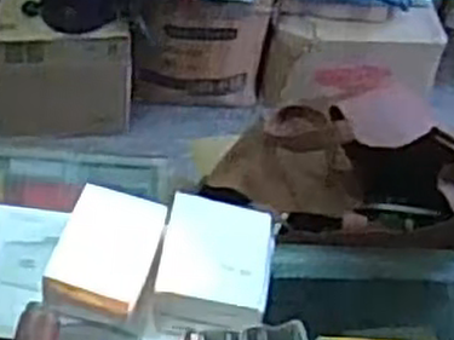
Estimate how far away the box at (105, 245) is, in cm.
64.4
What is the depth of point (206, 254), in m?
0.64
